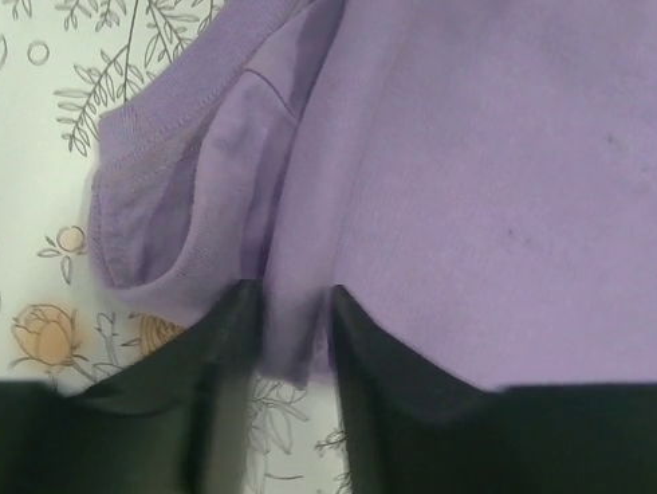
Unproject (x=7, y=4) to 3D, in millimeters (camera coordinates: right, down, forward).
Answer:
(-93, -70, 142)

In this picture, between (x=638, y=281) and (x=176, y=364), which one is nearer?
(x=176, y=364)

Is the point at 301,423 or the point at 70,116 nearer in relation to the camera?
the point at 70,116

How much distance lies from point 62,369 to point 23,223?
0.149 feet

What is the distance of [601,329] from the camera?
7.27 inches

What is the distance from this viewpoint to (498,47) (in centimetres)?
17.0

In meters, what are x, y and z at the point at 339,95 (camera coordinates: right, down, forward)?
(0.003, -0.044, 0.154)

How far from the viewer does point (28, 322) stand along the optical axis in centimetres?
15.1

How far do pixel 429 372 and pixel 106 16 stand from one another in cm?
13.8

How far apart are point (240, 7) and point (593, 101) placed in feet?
0.391

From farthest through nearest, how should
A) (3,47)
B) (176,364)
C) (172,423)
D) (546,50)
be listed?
(546,50) > (3,47) > (176,364) > (172,423)

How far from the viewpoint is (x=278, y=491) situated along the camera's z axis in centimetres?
17.8

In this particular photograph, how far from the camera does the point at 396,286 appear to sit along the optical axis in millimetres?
168

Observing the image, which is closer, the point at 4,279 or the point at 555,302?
the point at 4,279

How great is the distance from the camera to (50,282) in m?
0.152

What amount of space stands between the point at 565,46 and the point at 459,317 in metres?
0.095

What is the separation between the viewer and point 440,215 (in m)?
0.169

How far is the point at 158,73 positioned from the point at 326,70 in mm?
52

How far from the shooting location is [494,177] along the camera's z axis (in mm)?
173

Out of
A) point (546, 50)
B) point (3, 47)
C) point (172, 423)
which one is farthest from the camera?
point (546, 50)

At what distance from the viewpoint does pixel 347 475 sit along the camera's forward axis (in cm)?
9.6

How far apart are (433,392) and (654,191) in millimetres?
151

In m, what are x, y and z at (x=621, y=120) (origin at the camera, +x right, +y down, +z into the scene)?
(0.098, -0.042, 0.179)
